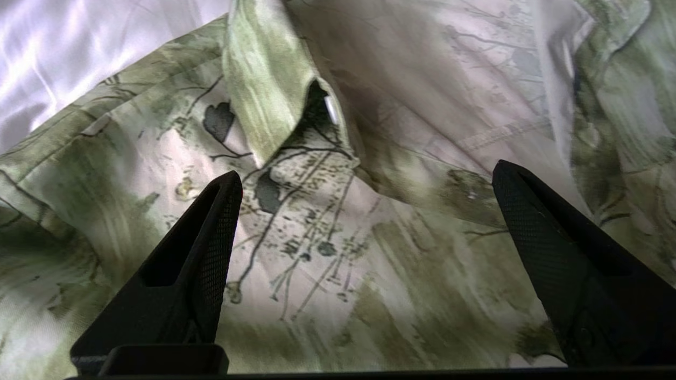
Can you estimate how far the surface at (55, 117) is from the surface at (577, 331)? In inches, please.
Answer: 8.7
distance from the surface at (68, 185) to the surface at (255, 363)? In inches, please.
Answer: 4.6
What is the direct line distance between the surface at (363, 154) and the surface at (183, 166)? In inches, please.
Answer: 3.6
